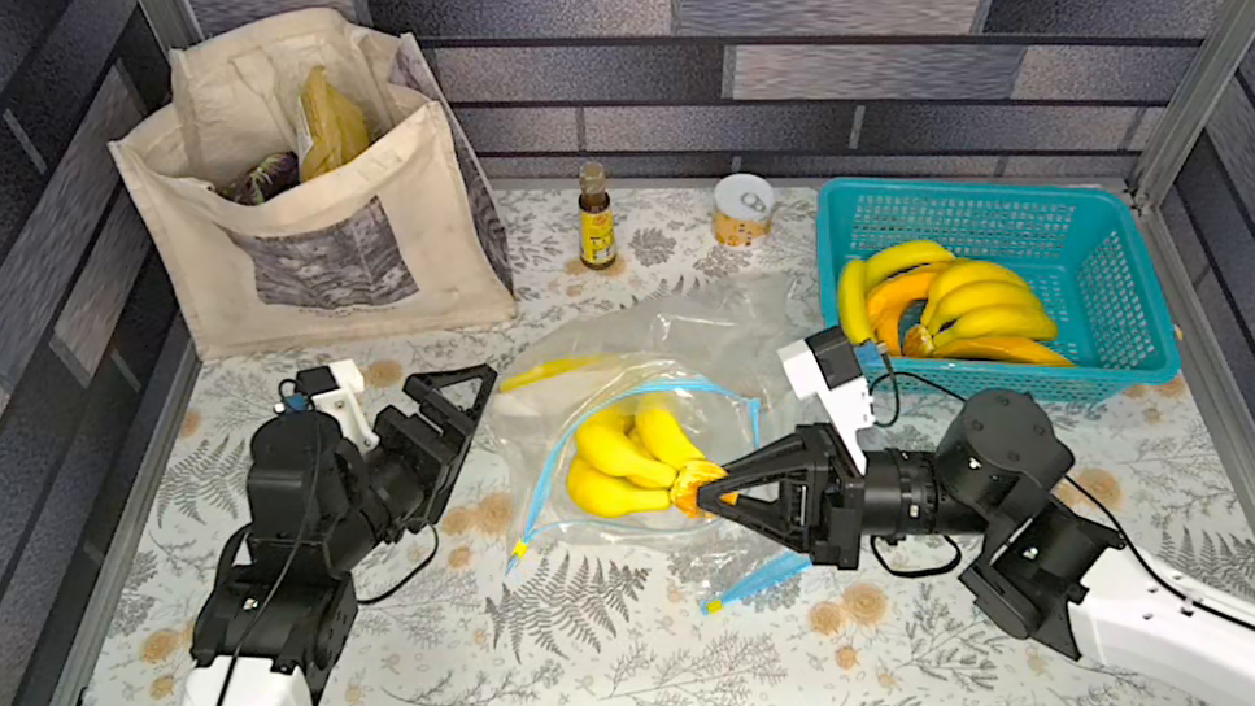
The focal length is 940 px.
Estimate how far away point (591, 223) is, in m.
1.09
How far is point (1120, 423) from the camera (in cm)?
101.0
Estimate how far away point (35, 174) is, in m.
0.84
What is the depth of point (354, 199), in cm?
86.4
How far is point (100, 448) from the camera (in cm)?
95.3
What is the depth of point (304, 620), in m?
0.57
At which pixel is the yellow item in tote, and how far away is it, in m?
(340, 126), 0.969 m
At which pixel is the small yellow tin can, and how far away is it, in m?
(741, 201), 1.137 m
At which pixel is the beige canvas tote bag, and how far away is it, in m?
(309, 181), 0.856 m
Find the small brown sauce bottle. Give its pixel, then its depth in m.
(597, 206), 1.081 m
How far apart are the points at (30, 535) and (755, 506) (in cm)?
65.9
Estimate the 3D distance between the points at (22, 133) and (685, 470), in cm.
65.6
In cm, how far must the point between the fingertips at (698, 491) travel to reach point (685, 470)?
1.8
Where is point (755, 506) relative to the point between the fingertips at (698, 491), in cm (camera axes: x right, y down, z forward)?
4.0, 1.4, 1.2
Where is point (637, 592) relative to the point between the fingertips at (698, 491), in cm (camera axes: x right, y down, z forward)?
-4.6, 15.5, 24.9
